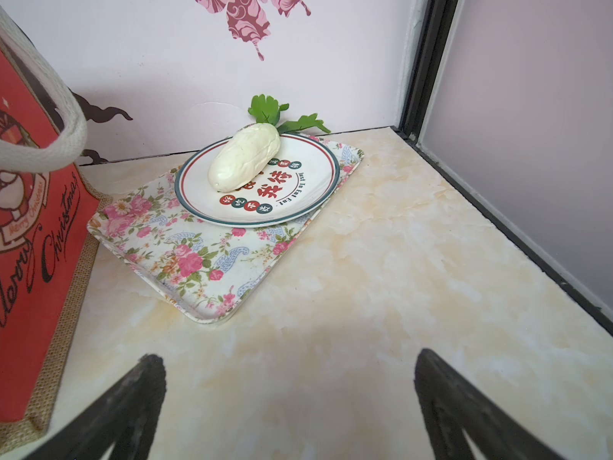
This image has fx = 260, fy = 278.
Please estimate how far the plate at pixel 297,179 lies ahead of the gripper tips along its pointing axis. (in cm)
About 25.8 cm.
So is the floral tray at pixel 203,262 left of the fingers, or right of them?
Left.
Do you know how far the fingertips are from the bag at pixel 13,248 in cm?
About 22.9 cm.
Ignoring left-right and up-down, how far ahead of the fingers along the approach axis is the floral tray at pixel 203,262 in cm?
About 14.6 cm.
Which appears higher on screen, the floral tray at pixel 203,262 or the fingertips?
The floral tray at pixel 203,262.
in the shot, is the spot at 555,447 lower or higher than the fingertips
Lower.
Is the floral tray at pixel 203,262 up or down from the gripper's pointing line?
Down.
